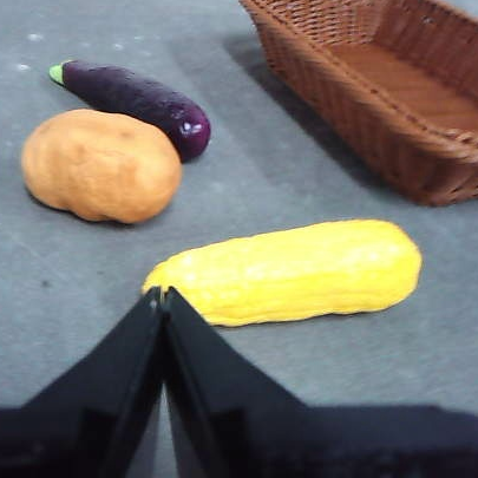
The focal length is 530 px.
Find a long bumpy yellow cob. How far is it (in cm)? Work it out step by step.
Location: (294, 272)
Endpoints: (277, 231), (287, 321)
Size in the image = √((287 − 277)² + (321 − 231)²) = 91 px
Physical size ≈ 4.2 cm
Depth = focal length × physical size / size in the image = 530 × 4.2 / 91 = 24.5 cm
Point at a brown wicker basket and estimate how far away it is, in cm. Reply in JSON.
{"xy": [437, 164], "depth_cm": 31.0}
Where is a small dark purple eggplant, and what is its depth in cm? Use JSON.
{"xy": [136, 104], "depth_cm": 37.2}
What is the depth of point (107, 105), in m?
0.398
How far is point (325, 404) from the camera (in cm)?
22.9
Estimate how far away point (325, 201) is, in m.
0.348
